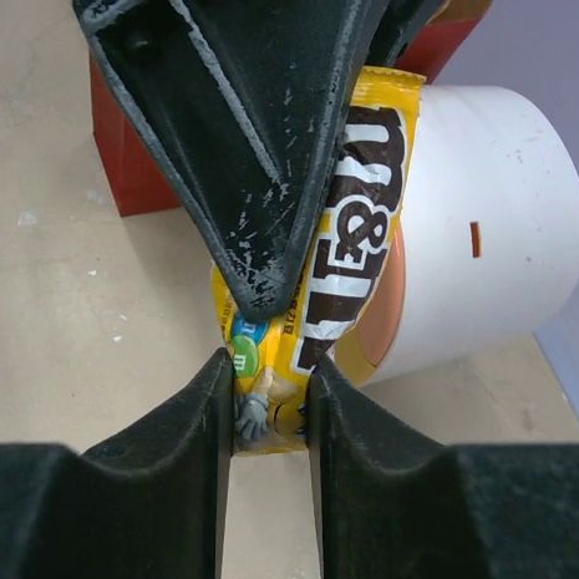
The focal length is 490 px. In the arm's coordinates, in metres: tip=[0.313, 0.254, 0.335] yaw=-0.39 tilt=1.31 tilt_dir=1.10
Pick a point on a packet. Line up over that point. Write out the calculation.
Packet: at (274, 354)
Where the gripper would land: (269, 357)
Error right in the image ≈ -0.003 m
Error up in the image ≈ -0.006 m
Image right, in the arm's axes = (cos(yaw), sin(yaw)) = (cos(-0.39), sin(-0.39)) = (0.925, -0.380)
Image up, in the arm's axes = (-sin(yaw), cos(yaw)) = (0.380, 0.925)
Move = error right · image right + error up · image up = -0.003 · (0.925, -0.380) + (-0.006) · (0.380, 0.925) = (-0.005, -0.004) m
New position = tip + move = (0.313, 0.254) + (-0.005, -0.004) = (0.308, 0.250) m
Length of the move = √((-0.005)² + (-0.004)²) = 0.006 m
Lined up before the move (within 0.02 m)? 0.006 < 0.02, so yes
